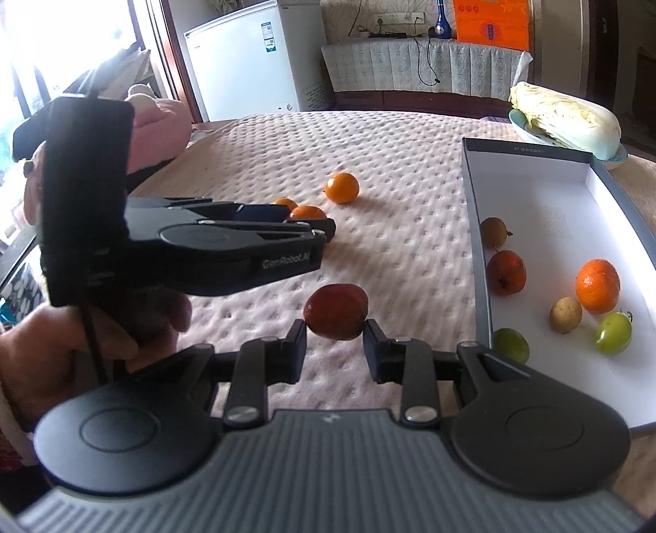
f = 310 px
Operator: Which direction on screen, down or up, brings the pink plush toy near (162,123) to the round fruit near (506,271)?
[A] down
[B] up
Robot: A
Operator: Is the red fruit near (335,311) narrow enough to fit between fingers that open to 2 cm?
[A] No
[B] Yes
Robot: A
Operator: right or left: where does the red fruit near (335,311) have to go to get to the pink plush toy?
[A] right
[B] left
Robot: B
